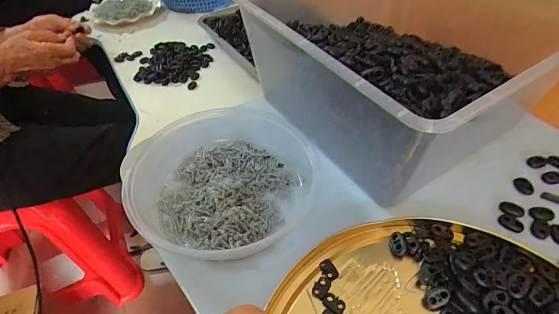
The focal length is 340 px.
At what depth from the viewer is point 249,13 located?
1.208 feet

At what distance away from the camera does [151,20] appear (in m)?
0.862

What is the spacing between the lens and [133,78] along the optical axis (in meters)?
0.692

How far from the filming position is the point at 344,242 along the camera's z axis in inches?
12.98

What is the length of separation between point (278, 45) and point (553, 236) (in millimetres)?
326

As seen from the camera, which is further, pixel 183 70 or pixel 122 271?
pixel 122 271

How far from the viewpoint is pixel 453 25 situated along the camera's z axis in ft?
1.858

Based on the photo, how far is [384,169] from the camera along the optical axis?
0.320m

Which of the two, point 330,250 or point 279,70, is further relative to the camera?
point 279,70

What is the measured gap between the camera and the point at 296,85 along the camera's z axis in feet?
1.277

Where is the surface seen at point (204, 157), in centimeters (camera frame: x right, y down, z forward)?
(-8.4, 0.1, 37.9)

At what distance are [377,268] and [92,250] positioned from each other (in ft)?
2.649

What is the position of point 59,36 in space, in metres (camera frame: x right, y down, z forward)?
(-0.434, -0.238, 0.674)

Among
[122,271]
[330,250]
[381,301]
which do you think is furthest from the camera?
[122,271]

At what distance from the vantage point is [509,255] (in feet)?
0.987

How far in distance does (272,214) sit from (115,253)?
0.833 m

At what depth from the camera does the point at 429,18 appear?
1.797 feet

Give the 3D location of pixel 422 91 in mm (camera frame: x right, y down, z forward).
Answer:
(125, -57, 297)

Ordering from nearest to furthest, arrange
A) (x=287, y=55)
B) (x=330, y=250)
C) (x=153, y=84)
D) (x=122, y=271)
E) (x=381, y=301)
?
(x=381, y=301)
(x=330, y=250)
(x=287, y=55)
(x=153, y=84)
(x=122, y=271)

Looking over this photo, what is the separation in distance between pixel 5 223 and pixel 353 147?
2.542ft

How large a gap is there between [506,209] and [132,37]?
822mm

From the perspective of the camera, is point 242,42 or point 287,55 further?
point 242,42

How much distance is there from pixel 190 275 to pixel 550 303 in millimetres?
293
